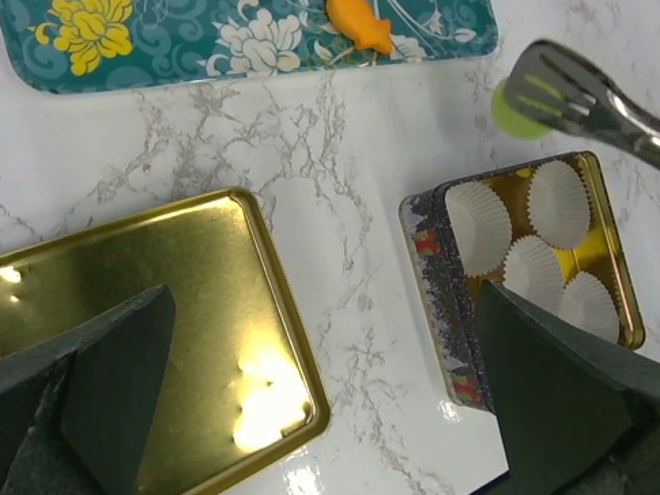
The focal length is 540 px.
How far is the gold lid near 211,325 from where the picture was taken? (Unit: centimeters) Maybe 34.1 centimeters.
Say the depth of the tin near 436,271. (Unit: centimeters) Close to 39.1 centimeters.
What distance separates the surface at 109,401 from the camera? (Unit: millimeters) Close to 107 millimeters.
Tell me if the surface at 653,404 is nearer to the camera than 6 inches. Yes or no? yes
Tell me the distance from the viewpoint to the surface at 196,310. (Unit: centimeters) It's roughly 33.8 centimeters from the lens.
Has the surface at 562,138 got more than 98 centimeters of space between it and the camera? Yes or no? no
